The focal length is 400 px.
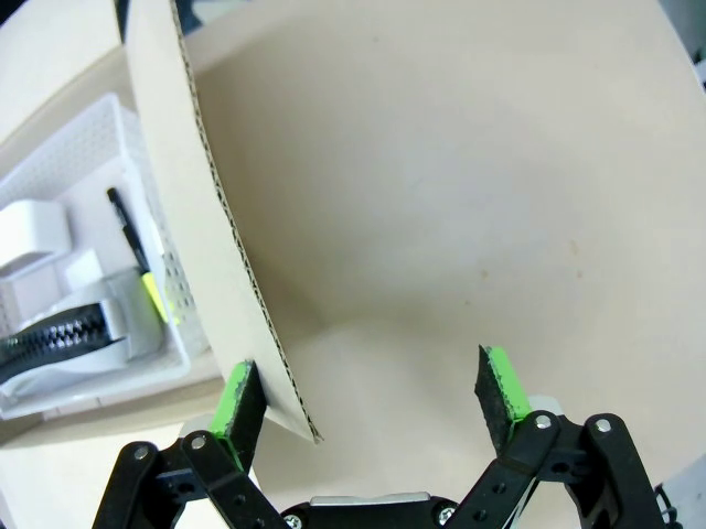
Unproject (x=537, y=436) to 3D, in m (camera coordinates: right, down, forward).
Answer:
(0.046, 0.041, 0.087)

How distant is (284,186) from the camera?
1.010 ft

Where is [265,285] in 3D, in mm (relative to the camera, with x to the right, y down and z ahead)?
(-70, 10, 316)

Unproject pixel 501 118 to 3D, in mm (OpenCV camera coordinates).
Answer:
(115, -120, 282)

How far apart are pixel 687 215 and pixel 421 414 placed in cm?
29.6

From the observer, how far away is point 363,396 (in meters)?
0.314

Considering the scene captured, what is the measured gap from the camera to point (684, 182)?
26.3 cm

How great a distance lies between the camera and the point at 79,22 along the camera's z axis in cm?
19.9

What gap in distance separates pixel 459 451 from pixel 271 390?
0.233 metres

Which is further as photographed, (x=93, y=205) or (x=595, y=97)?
(x=93, y=205)

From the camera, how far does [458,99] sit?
28.5 cm

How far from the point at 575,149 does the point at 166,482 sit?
332 mm

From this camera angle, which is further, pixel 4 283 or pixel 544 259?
pixel 4 283

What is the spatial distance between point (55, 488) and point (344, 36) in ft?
1.535

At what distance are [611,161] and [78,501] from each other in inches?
20.96

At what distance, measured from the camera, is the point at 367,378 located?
1.025ft

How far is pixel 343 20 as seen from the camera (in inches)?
11.43

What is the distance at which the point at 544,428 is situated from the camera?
9.0 cm

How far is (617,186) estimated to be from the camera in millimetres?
274

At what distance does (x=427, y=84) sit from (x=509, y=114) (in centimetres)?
6.8
